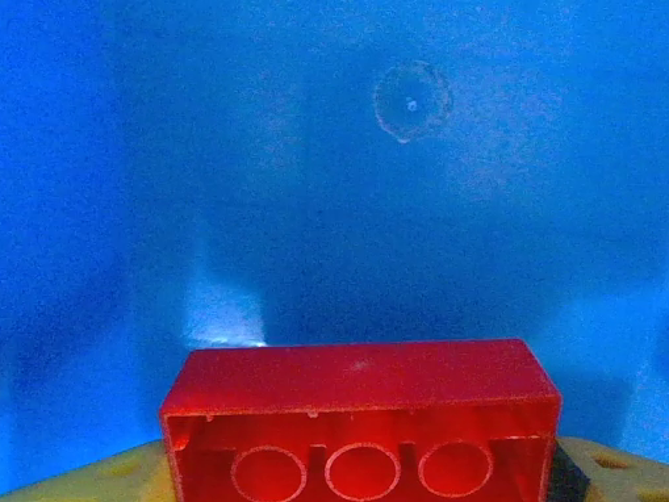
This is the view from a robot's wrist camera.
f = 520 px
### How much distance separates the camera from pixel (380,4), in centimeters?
10.3

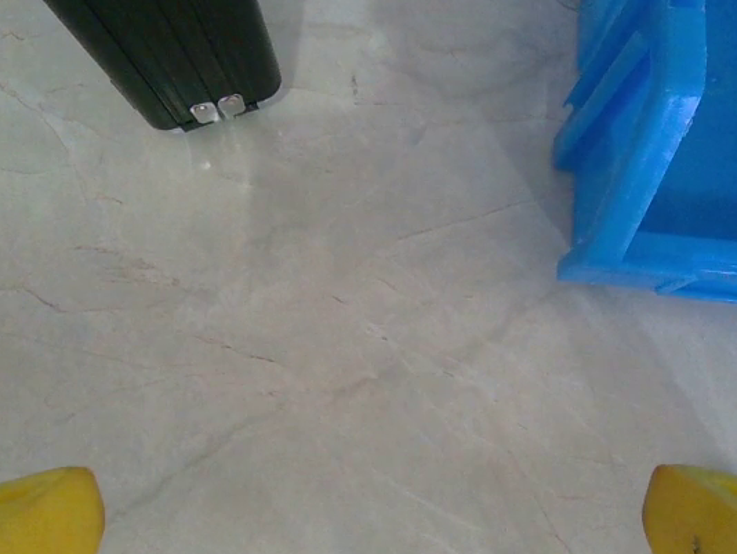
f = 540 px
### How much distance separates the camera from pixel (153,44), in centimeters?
19.4

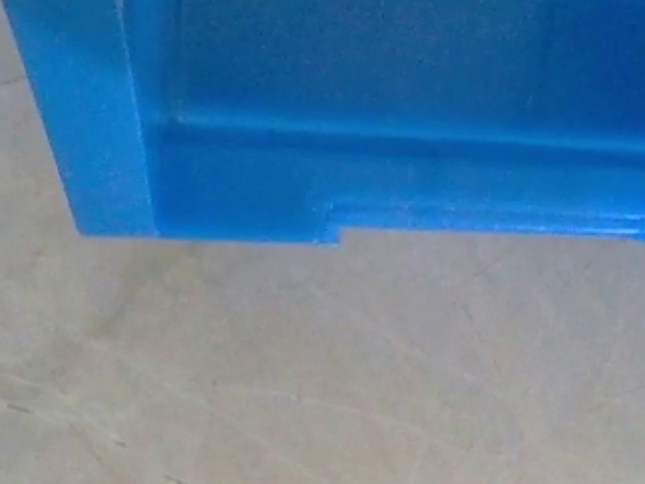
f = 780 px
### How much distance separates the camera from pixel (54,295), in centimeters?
17.6

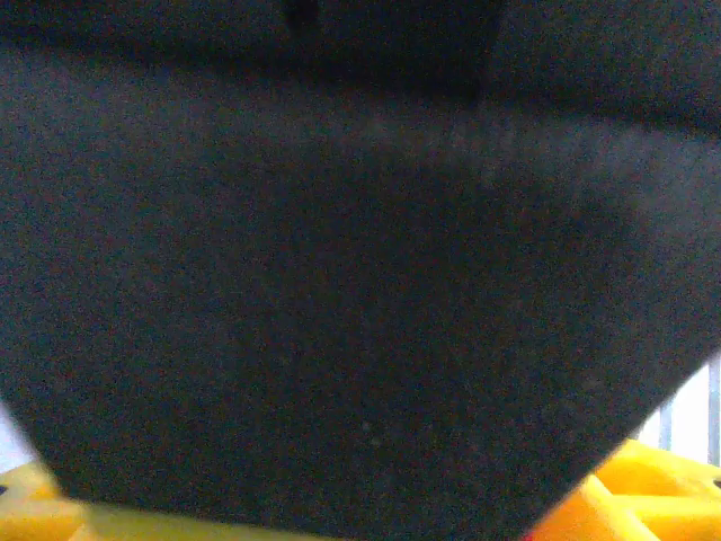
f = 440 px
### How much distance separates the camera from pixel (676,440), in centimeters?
25.2

